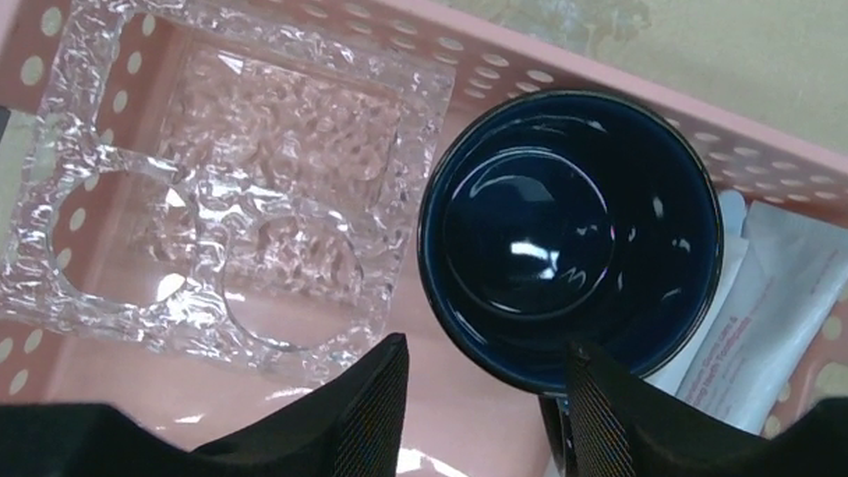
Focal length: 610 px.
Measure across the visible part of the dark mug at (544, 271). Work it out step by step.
Physical size ≈ 8.8 cm
Edge pixels: (471, 359), (668, 125)
Size in pixels = √((668 − 471)² + (359 − 125)²) = 306 px
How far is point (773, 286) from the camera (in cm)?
23.6
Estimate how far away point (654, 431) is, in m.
0.08
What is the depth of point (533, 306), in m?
0.23
